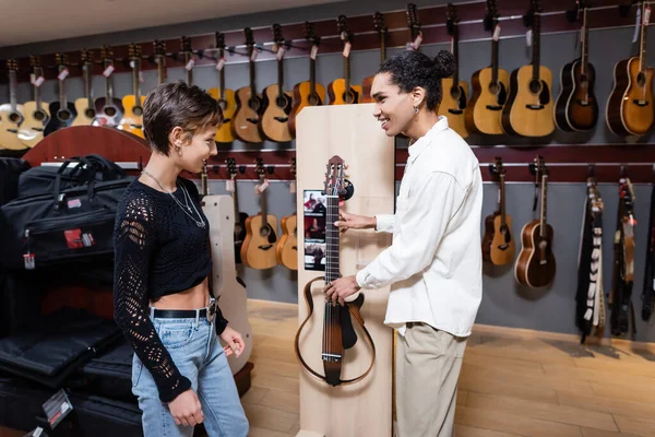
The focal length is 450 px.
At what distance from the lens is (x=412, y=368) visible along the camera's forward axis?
1477 mm

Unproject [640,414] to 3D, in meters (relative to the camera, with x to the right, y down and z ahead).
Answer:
(1.64, 1.03, 2.36)

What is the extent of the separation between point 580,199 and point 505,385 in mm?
1455

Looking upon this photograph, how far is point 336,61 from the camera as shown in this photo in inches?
146

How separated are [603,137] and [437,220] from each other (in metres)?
2.50

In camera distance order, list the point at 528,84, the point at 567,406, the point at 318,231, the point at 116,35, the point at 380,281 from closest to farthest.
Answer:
the point at 380,281, the point at 318,231, the point at 567,406, the point at 528,84, the point at 116,35

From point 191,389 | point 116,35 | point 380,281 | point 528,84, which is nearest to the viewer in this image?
point 191,389

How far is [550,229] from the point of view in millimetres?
3191

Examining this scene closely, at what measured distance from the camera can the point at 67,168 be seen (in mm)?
2154

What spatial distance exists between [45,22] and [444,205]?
4.41 meters

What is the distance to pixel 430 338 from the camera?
1.45m

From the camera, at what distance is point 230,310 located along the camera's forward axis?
231 centimetres

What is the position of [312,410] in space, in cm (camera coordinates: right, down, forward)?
(-7, 86, 202)

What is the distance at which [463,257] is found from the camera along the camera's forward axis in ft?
4.67

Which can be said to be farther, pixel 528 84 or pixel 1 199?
pixel 528 84

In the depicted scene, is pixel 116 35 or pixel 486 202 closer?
pixel 486 202

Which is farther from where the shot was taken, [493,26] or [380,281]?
[493,26]

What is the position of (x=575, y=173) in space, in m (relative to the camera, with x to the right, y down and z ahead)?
(1.77, -0.32, 3.21)

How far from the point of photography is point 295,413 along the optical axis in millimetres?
2404

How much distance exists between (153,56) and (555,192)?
3.69 m

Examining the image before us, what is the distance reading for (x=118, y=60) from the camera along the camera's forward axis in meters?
4.43

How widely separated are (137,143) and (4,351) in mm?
1112

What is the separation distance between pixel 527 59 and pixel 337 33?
1462 millimetres
